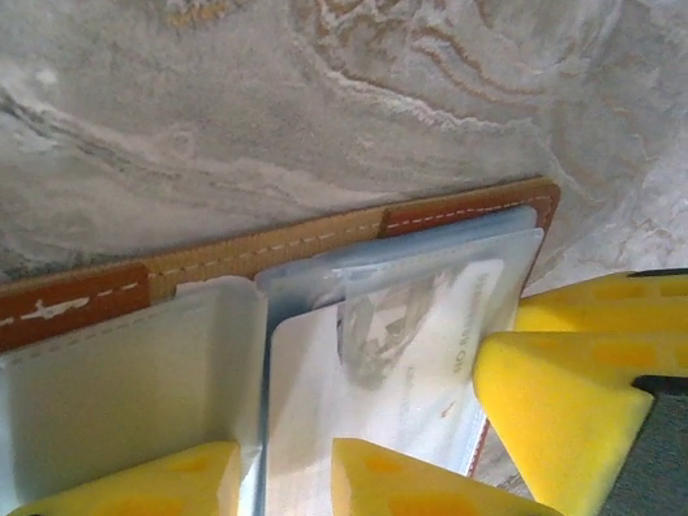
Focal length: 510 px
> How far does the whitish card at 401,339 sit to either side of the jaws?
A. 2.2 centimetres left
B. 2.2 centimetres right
B
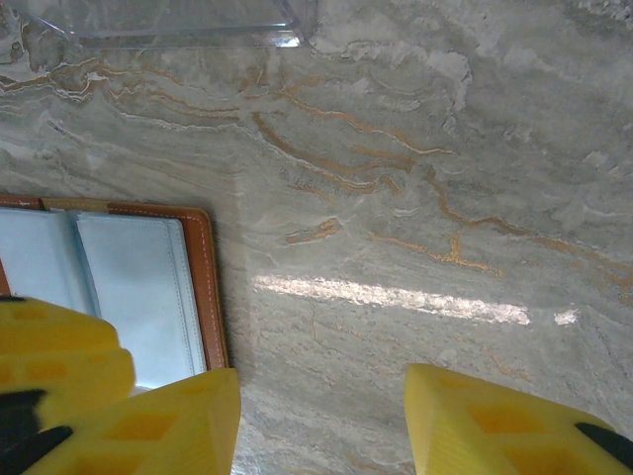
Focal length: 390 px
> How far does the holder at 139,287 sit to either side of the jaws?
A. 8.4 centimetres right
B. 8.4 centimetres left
B
